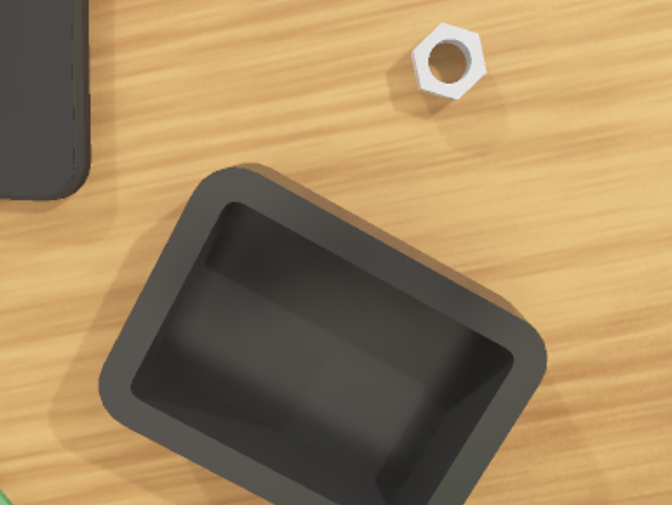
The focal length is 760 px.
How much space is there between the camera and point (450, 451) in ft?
0.61

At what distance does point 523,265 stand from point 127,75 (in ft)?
0.37

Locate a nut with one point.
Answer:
(469, 49)

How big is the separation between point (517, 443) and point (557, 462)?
1.2 centimetres

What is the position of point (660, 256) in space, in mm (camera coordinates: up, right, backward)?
(-1, 85, -201)

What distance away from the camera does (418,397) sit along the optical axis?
0.671 ft

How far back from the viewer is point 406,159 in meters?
0.20

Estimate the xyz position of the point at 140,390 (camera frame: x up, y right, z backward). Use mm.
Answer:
(-34, -47, -184)

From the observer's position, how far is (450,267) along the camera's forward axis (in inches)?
7.96

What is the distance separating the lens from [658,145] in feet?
0.65

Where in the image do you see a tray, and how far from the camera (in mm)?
(321, 363), 204 mm

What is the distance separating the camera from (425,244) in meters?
0.20

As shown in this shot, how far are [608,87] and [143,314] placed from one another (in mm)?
128

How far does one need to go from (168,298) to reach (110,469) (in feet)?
0.22

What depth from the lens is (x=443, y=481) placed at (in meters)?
0.18

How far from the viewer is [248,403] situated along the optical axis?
0.674 ft
